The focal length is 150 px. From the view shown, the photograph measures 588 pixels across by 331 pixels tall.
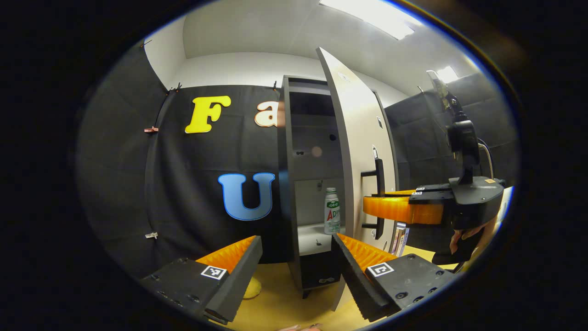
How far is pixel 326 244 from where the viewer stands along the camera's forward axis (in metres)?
0.408

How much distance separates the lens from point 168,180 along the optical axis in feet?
2.027

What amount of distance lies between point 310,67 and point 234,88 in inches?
49.89

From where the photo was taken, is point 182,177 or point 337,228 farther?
point 182,177

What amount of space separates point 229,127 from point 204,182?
0.392 meters

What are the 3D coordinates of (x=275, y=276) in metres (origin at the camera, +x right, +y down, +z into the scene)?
(-0.087, 0.653, 0.566)

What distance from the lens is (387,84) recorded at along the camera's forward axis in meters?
1.935

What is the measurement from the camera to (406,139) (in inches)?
43.37

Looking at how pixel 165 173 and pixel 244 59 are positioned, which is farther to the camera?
pixel 244 59

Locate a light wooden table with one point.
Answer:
(285, 307)

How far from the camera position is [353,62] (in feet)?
5.093

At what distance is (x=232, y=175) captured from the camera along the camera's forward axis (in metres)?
0.750

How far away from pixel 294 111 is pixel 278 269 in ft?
3.157

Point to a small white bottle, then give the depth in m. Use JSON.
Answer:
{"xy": [331, 212], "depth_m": 0.496}

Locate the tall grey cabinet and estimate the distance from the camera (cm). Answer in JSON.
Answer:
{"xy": [287, 184], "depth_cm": 37.9}

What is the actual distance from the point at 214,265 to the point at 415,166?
60.34 inches

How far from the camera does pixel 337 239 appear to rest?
12.9 centimetres

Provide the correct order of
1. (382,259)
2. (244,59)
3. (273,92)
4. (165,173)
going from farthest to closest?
(244,59)
(273,92)
(165,173)
(382,259)

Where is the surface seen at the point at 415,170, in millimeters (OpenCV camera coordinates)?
(1144, 31, 1018)

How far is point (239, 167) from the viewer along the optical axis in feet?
2.524
